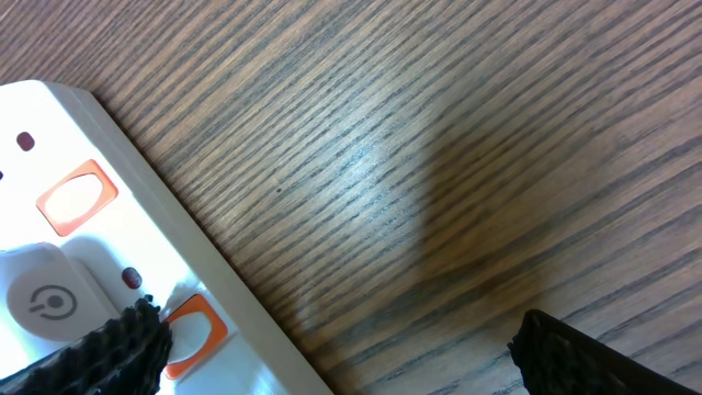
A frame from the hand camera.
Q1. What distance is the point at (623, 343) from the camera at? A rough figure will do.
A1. around 4 inches

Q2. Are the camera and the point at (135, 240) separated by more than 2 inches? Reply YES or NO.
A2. YES

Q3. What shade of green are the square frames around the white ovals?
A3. Those frames aren't green; they are orange.

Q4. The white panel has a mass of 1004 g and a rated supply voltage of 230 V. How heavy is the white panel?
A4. The white panel has a mass of 1004 g.

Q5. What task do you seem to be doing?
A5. You seem to be working at a white panel with orange-framed parts, perhaps to operate one of them, but the exact task isn't clear.

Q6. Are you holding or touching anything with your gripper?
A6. Nothing is between your open fingers, though the left one overlaps the white device in view and may be touching it.

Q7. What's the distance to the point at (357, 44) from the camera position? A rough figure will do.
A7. around 4 inches

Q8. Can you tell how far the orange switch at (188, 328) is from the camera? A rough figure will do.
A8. around 4 inches

